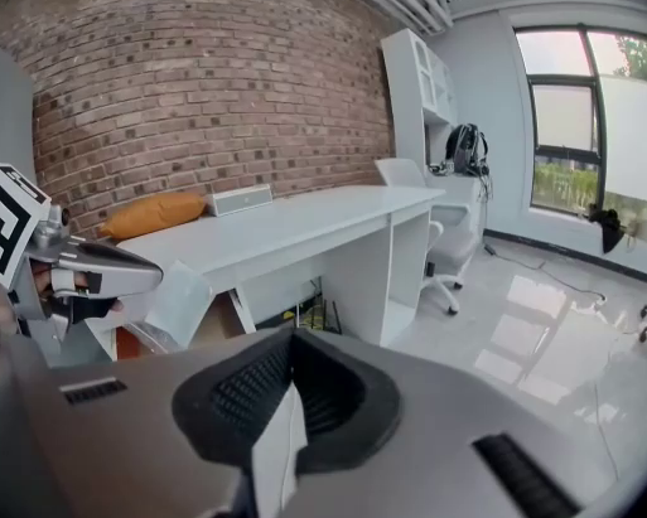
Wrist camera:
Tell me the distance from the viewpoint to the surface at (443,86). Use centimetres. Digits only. 122.3
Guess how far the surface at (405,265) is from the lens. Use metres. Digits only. 1.009
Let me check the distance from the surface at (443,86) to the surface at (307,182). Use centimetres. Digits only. 171.4
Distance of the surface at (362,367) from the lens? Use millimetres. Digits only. 74
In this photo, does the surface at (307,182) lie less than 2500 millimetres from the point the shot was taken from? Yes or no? yes
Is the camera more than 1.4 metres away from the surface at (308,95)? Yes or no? no
